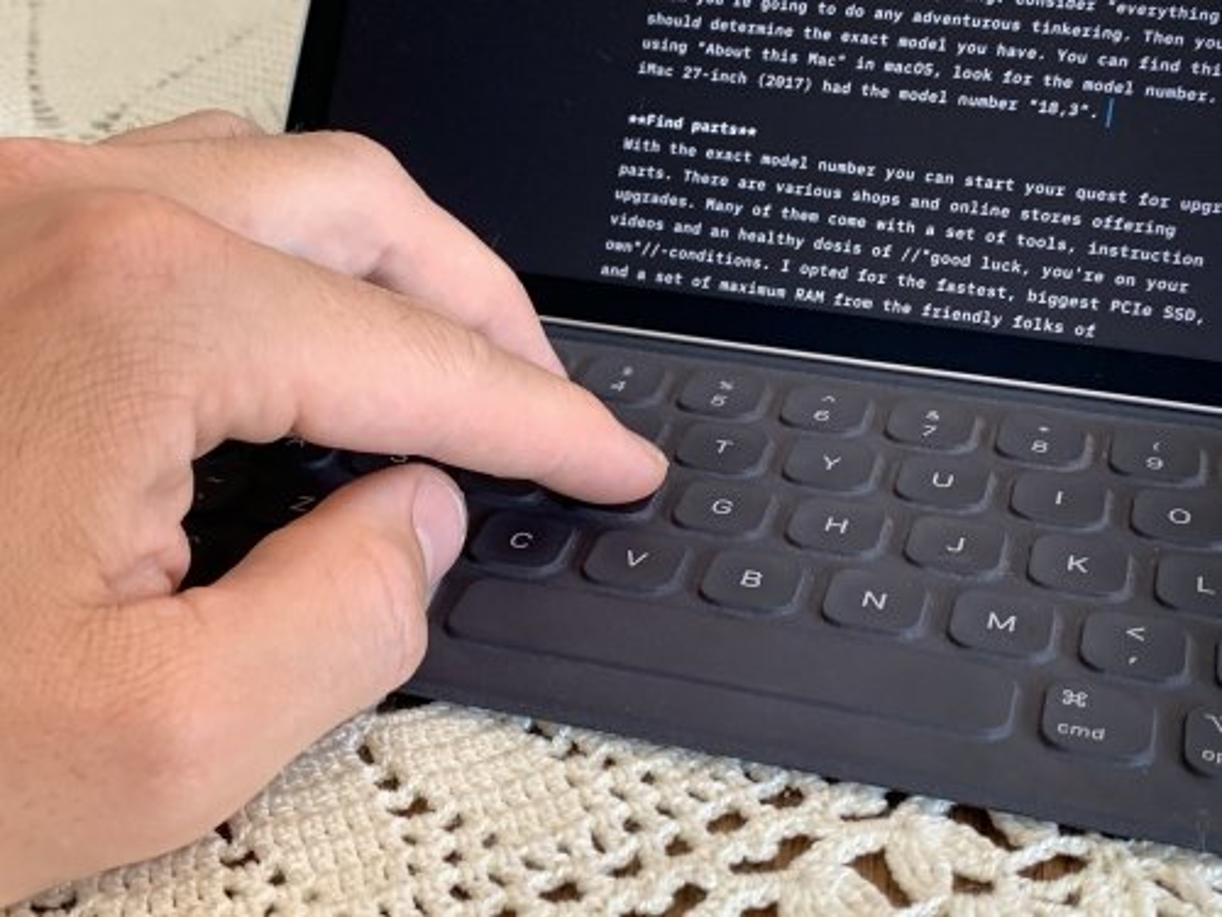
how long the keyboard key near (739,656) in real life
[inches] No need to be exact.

about 3 inches

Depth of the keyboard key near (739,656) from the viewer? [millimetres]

about 360 millimetres

